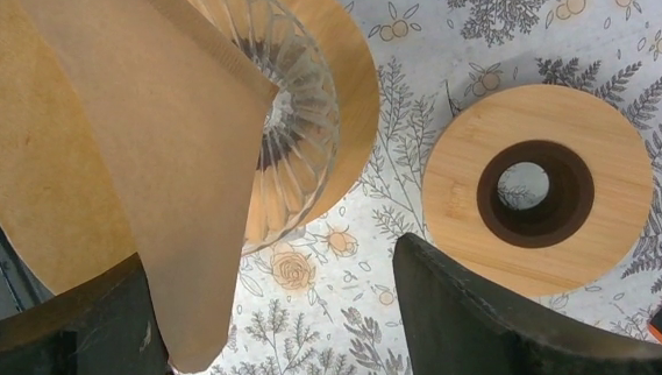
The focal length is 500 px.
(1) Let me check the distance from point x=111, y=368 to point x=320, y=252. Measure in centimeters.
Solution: 24.8 cm
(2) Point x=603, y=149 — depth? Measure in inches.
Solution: 10.9 in
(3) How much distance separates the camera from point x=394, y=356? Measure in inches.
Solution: 13.5 in
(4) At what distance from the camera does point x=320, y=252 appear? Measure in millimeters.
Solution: 334 mm
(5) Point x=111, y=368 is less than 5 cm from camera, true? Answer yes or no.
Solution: No
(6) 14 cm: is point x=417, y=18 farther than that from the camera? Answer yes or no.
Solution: Yes
